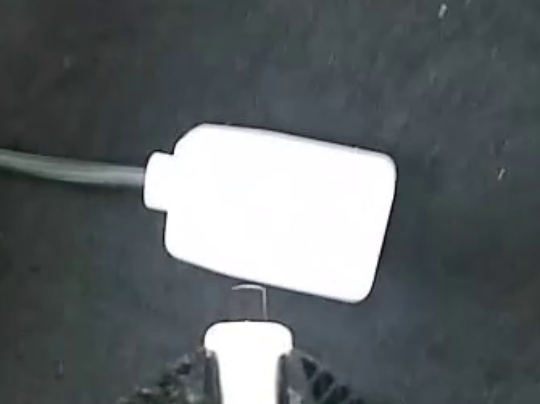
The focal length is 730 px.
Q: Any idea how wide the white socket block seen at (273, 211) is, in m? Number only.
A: 0.033
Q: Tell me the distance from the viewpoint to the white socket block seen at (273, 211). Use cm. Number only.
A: 15.8
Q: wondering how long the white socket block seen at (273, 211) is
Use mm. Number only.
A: 55
